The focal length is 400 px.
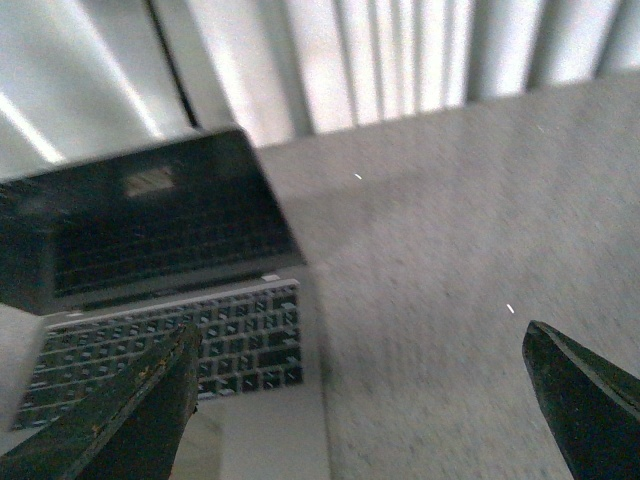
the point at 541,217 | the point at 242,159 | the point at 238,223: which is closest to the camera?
the point at 242,159

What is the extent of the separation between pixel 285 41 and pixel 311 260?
11.07 inches

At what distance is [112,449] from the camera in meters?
0.066

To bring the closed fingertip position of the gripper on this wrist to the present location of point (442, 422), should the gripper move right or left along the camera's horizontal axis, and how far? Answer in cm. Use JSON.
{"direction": "right", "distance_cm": 8.4}

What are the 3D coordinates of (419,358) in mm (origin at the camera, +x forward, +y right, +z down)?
(336, 84, 96)

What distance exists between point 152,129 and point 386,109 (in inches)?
12.78

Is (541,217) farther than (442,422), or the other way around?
(541,217)

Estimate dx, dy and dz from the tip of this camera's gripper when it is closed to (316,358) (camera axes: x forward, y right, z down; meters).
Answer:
(0.249, -0.011, 0.077)

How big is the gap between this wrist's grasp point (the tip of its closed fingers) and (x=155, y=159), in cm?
19.9

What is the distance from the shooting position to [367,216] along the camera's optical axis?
1.489 ft

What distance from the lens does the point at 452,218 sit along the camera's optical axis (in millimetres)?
427

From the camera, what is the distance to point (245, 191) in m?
0.288

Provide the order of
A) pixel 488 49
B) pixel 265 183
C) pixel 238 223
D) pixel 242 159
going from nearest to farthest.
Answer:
1. pixel 242 159
2. pixel 265 183
3. pixel 238 223
4. pixel 488 49

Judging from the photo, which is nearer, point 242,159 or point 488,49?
point 242,159

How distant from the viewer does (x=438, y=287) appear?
376 millimetres

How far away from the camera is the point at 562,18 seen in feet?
1.620

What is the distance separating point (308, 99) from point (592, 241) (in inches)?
14.89

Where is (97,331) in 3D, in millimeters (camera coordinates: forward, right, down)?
(416, -235, 91)

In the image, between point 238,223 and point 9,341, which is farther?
point 9,341

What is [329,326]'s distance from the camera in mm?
372

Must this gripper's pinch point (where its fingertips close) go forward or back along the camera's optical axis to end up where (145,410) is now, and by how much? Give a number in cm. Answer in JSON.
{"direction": "back", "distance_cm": 2.6}

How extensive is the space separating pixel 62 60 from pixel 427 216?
48.9 cm

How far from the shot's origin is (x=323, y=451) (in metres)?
0.301

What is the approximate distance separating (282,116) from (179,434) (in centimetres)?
51.7

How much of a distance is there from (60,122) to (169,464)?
0.589 meters

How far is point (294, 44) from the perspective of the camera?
1.594ft

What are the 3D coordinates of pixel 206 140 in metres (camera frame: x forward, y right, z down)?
(0.238, -0.068, -0.062)
